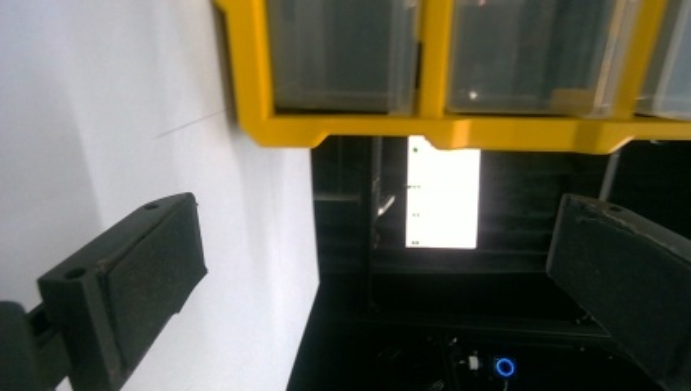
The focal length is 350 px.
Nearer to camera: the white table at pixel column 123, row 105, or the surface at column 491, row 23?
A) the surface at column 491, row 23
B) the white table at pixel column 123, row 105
B)
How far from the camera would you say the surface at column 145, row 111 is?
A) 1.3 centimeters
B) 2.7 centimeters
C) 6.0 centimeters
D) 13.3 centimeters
D)
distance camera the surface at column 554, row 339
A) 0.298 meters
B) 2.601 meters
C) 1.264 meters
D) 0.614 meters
C)
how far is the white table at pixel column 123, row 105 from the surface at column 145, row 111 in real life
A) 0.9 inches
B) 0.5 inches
B)
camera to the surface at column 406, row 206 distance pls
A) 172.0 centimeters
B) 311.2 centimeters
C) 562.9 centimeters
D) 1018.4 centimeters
A)
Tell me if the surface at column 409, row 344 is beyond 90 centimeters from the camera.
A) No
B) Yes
B)
